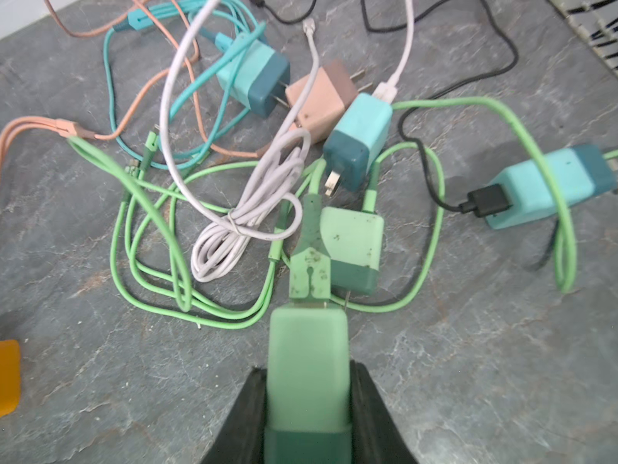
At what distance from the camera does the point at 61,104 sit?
0.259m

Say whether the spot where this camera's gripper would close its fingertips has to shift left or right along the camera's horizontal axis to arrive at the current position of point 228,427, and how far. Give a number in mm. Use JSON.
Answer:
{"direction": "left", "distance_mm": 18}

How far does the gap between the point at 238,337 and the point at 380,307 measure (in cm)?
9.7

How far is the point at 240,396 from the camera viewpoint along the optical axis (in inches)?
2.99

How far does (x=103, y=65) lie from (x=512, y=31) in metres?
0.380

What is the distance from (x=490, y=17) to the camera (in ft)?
0.677

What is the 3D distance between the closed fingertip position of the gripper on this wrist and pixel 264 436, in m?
0.024

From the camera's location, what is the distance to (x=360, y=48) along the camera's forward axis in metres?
0.222

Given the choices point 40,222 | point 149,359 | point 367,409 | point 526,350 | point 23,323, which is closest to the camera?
point 367,409

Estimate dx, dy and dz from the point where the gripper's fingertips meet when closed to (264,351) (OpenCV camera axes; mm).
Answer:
(-28, 25, 78)

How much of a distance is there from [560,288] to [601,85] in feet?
0.479

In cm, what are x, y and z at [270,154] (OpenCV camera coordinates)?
(-2.4, -4.6, 16.3)

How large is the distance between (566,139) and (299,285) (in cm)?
21.5

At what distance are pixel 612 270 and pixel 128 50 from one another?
432 mm

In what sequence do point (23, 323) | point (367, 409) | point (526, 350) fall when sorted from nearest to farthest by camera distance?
point (367, 409) < point (526, 350) < point (23, 323)

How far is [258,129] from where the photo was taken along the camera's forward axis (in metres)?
0.217

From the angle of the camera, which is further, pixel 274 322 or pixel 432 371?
pixel 432 371

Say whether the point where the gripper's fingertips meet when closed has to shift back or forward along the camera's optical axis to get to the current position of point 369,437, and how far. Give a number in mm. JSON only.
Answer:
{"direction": "back", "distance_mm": 32}

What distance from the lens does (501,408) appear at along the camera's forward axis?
0.482 ft

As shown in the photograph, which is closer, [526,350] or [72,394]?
[526,350]

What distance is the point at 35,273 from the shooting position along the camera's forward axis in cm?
21.3

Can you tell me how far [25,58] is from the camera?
28.6cm

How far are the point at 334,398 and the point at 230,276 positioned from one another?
13.2cm

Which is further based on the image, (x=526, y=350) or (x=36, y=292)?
(x=36, y=292)

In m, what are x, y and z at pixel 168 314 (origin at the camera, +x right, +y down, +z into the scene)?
(-0.101, 0.055, 0.184)

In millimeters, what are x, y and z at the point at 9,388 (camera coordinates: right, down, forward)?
(-215, 105, 183)

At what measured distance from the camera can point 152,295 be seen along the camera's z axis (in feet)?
0.636
